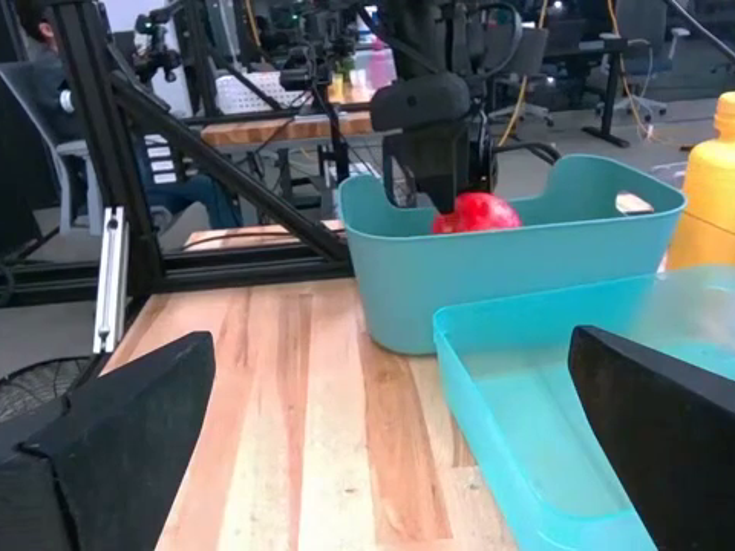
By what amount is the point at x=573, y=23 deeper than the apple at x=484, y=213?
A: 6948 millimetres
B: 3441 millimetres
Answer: B
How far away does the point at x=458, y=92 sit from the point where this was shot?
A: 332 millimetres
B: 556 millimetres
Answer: A
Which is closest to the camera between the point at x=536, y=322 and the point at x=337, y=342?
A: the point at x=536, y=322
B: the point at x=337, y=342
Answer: A
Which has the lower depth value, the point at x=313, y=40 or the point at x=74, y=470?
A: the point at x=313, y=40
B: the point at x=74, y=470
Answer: B
